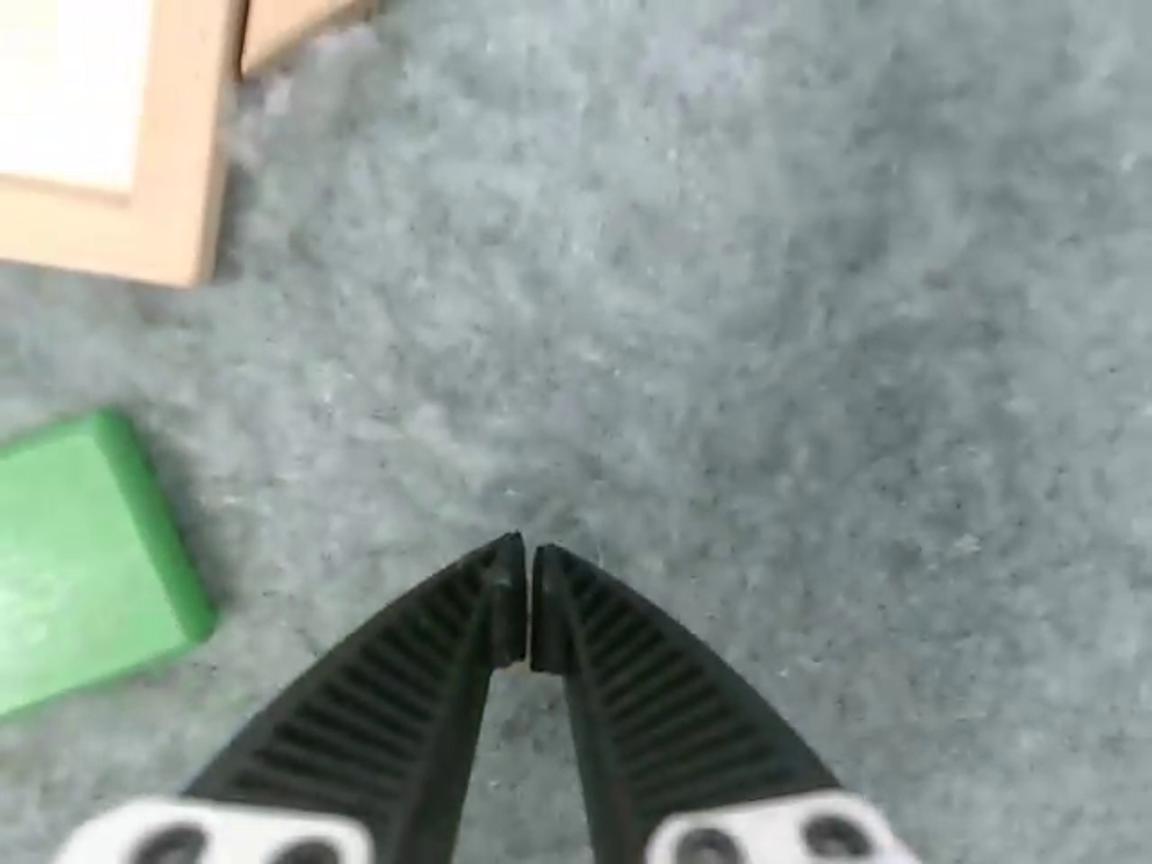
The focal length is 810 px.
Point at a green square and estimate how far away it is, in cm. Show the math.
Location: (101, 594)
Opposite edges: (30, 436), (112, 676)
Apparent span = √((112 − 30)² + (676 − 436)²) = 254 px
Physical span ≈ 3.4 cm
Distance from the camera = focal length × physical span ÷ apparent span = 810 × 3.4 ÷ 254 = 10.8 cm
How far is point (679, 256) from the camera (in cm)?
12.8
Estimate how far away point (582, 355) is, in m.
0.127
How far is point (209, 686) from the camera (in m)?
0.122
